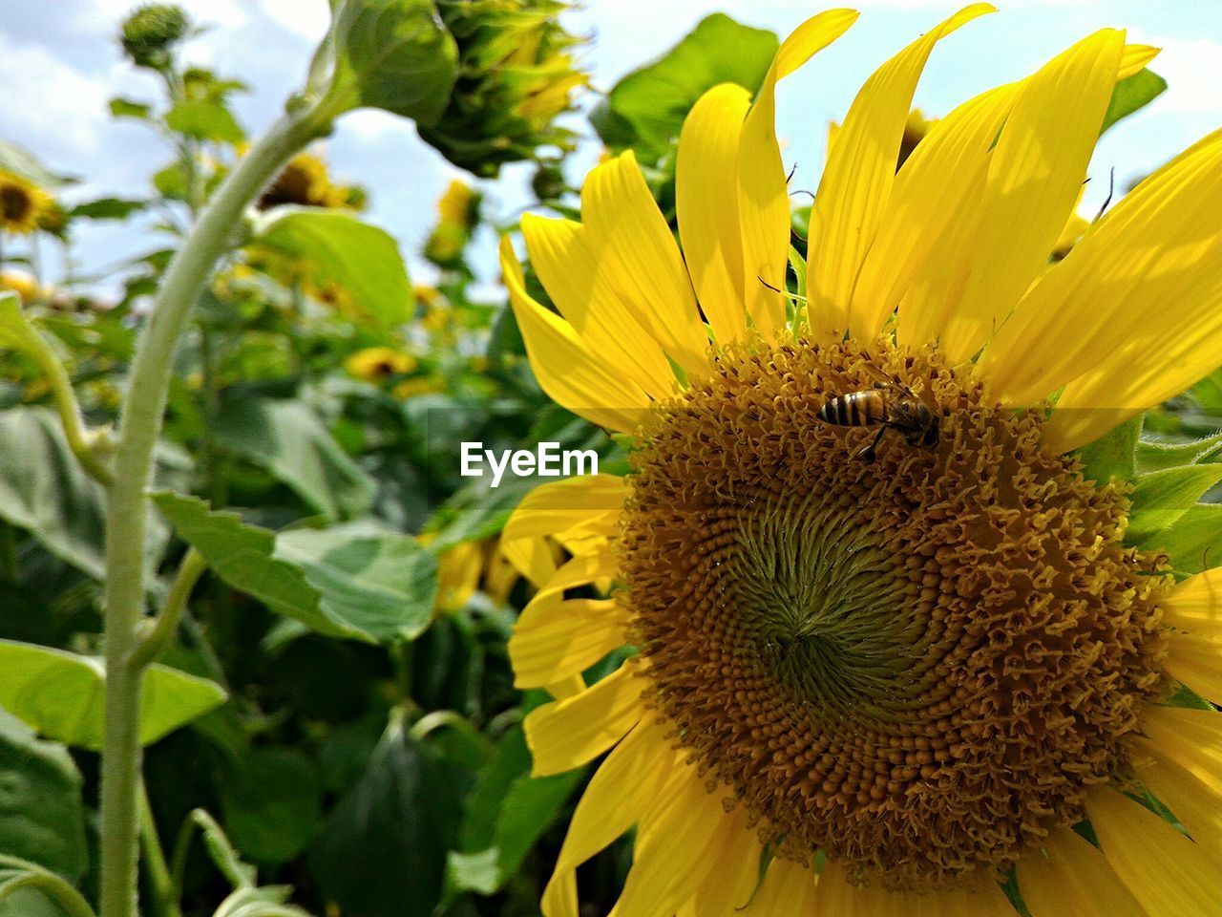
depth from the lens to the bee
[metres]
0.166
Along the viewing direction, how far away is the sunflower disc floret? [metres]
0.171
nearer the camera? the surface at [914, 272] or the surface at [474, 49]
surface at [914, 272]
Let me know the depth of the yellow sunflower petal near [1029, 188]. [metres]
0.163
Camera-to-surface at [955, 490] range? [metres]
0.168
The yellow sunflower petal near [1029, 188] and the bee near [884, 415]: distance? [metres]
0.028
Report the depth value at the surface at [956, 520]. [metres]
0.167
